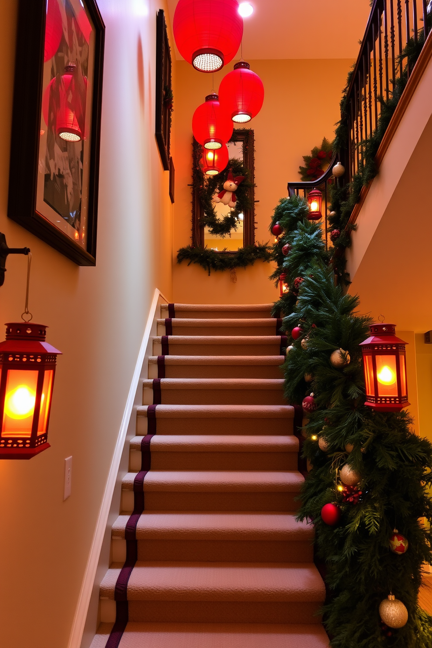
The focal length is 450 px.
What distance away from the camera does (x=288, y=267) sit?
3025mm

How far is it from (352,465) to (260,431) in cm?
104

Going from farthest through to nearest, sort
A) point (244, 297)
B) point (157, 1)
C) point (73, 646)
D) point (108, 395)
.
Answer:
point (244, 297), point (157, 1), point (108, 395), point (73, 646)

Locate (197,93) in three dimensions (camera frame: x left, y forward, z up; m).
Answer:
(0.24, 5.84, 3.00)

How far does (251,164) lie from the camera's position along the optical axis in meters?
5.68

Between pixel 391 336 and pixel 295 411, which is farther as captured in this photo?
pixel 295 411

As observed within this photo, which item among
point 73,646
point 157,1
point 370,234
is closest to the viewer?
point 73,646

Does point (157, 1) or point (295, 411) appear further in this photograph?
point (157, 1)

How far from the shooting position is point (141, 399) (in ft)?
9.41

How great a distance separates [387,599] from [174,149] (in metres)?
5.36

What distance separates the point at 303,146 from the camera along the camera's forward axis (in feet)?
19.0

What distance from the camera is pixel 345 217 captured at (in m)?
3.16

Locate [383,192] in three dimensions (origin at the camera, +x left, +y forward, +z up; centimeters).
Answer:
(-91, 244, 71)

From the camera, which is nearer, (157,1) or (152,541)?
(152,541)

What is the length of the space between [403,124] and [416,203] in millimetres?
402

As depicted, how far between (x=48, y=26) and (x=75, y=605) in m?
1.82

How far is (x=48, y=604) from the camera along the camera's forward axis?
1.33 metres

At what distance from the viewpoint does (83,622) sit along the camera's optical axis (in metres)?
1.60

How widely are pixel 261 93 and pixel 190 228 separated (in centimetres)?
222

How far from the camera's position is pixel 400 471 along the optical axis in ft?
5.43

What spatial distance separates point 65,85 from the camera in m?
1.38

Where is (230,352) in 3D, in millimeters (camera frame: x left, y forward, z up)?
(-107, 3389, -212)

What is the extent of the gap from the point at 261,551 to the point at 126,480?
75 centimetres
